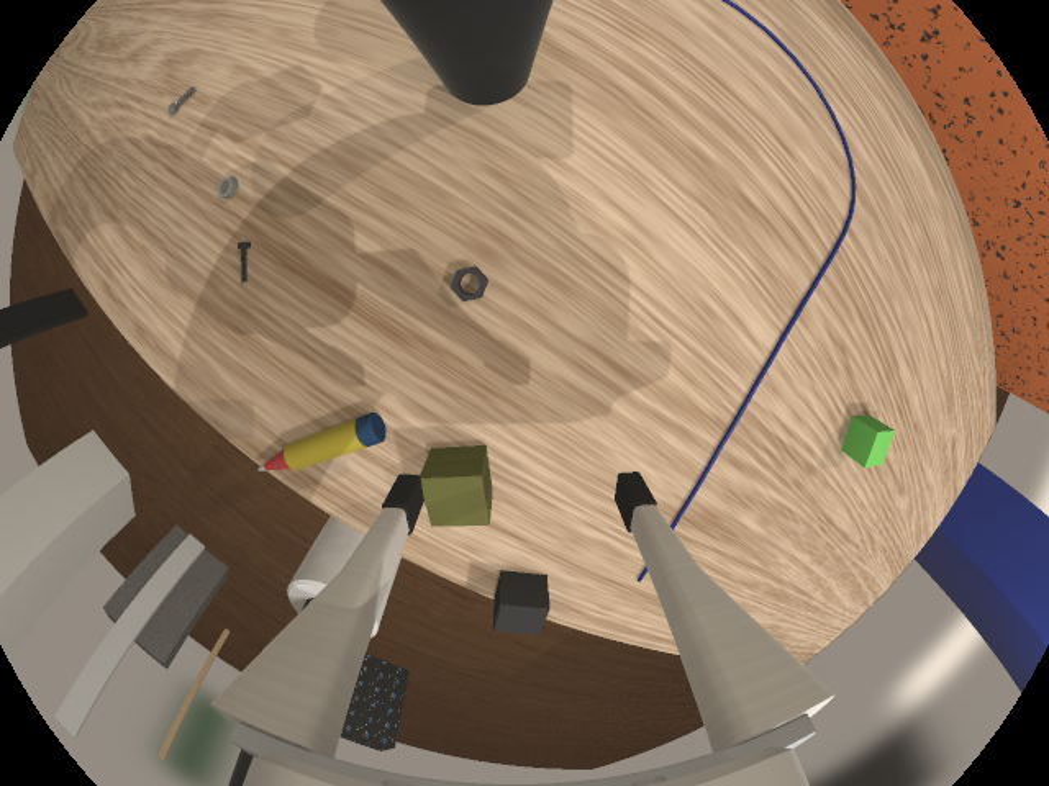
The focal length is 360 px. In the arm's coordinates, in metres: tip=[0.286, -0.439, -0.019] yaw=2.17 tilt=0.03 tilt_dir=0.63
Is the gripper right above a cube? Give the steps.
Cube: pixel (458, 487)
Going straight down, the gripper lands at: (518, 419)
Offset right in the image ≈ -0.032 m
Offset up in the image ≈ -0.022 m
Image right, in the arm's axes = (cos(yaw), sin(yaw)) = (cos(2.17), sin(2.17)) = (-0.564, 0.826)
Image up, in the arm's axes = (-sin(yaw), cos(yaw)) = (-0.826, -0.564)
Move = offset right × image right + offset up × image up = -0.032 × (-0.564, 0.826) + (-0.022) × (-0.826, -0.564) = (0.036, -0.014) m
Goal = tip + move = (0.286, -0.439) + (0.036, -0.014) = (0.322, -0.453) m
Distance to move = √(0.036² + (-0.014)²) = 0.039 m
Lined up (within 0.02 m)? 0.039 ≥ 0.02, so no
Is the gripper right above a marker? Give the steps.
Marker: pixel (330, 444)
Going straight down, the gripper lands at: (518, 419)
Offset right in the image ≈ -0.109 m
Offset up in the image ≈ -0.008 m
Image right, in the arm's axes = (cos(yaw), sin(yaw)) = (cos(2.17), sin(2.17)) = (-0.564, 0.826)
Image up, in the arm's axes = (-sin(yaw), cos(yaw)) = (-0.826, -0.564)
Move = offset right × image right + offset up × image up = -0.109 × (-0.564, 0.826) + (-0.008) × (-0.826, -0.564) = (0.068, -0.086) m
Goal = tip + move = (0.286, -0.439) + (0.068, -0.086) = (0.354, -0.525) m
Distance to move = √(0.068² + (-0.086)²) = 0.110 m
Lined up (within 0.02 m)? 0.110 ≥ 0.02, so no
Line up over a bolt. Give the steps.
Bolt: pixel (243, 259)
Going straight down, the gripper lands at: (518, 419)
Offset right in the image ≈ -0.163 m
Offset up in the image ≈ 0.105 m
Image right, in the arm's axes = (cos(yaw), sin(yaw)) = (cos(2.17), sin(2.17)) = (-0.564, 0.826)
Image up, in the arm's axes = (-sin(yaw), cos(yaw)) = (-0.826, -0.564)
Move = offset right × image right + offset up × image up = -0.163 × (-0.564, 0.826) + 0.105 × (-0.826, -0.564) = (0.005, -0.194) m
Goal = tip + move = (0.286, -0.439) + (0.005, -0.194) = (0.291, -0.633) m
Distance to move = √(0.005² + (-0.194)²) = 0.194 m
Lined up already (within 0.02 m)? 0.194 ≥ 0.02, so no
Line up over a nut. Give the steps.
Nut: pixel (459, 289)
Going straight down, the gripper lands at: (518, 419)
Offset right in the image ≈ -0.028 m
Offset up in the image ≈ 0.074 m
Image right, in the arm's axes = (cos(yaw), sin(yaw)) = (cos(2.17), sin(2.17)) = (-0.564, 0.826)
Image up, in the arm's axes = (-sin(yaw), cos(yaw)) = (-0.826, -0.564)
Move = offset right × image right + offset up × image up = -0.028 × (-0.564, 0.826) + 0.074 × (-0.826, -0.564) = (-0.045, -0.065) m
Goal = tip + move = (0.286, -0.439) + (-0.045, -0.065) = (0.241, -0.504) m
Distance to move = √((-0.045)² + (-0.065)²) = 0.079 m
Lined up already (within 0.02 m)? 0.079 ≥ 0.02, so no
